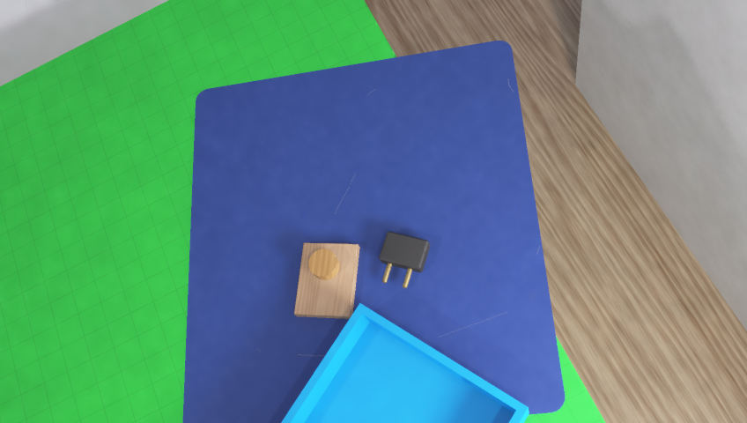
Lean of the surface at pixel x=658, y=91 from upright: 0 degrees
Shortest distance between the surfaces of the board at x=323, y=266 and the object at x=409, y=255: 2 cm
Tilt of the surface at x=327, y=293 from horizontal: 0 degrees
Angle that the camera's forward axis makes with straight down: 25 degrees
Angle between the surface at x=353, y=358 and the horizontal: 1 degree
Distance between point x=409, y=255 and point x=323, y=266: 8 cm
